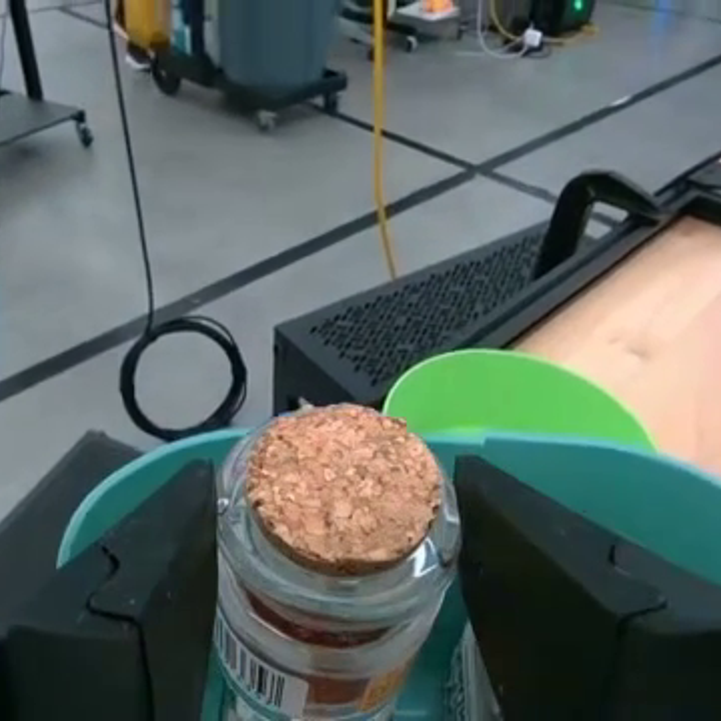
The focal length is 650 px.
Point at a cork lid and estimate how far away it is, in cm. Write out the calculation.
Position in the image: (345, 477)
Opposite edges: (280, 417), (403, 557)
Size in pixels = sqrt((403 - 280)**2 + (557 - 417)**2) = 186 px
Actual size ~ 2.9 cm
Distance = focal length * actual size / size in pixels = 650 * 2.9 / 186 = 10.1 cm
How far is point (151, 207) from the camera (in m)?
2.354
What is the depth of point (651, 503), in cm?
17.2
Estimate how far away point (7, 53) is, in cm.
332.2
